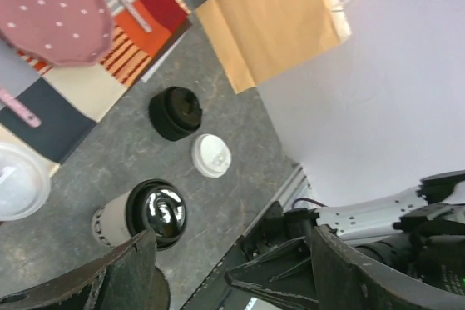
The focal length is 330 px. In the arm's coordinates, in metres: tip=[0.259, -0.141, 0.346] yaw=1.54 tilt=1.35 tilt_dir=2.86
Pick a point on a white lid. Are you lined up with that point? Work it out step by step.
White lid: pixel (7, 177)
Going straight down, the gripper lands at: (9, 282)
Error right in the image ≈ -0.030 m
Error up in the image ≈ 0.113 m
Image right, in the arm's axes = (cos(yaw), sin(yaw)) = (cos(1.54), sin(1.54)) = (0.031, 1.000)
Image up, in the arm's axes = (-sin(yaw), cos(yaw)) = (-1.000, 0.031)
Move = error right × image right + error up × image up = -0.030 × (0.031, 1.000) + 0.113 × (-1.000, 0.031) = (-0.114, -0.026) m
Target = tip + move = (0.259, -0.141) + (-0.114, -0.026) = (0.145, -0.167) m
Distance to move = √((-0.114)² + (-0.026)²) = 0.117 m
Lined up (within 0.02 m)? 0.117 ≥ 0.02, so no
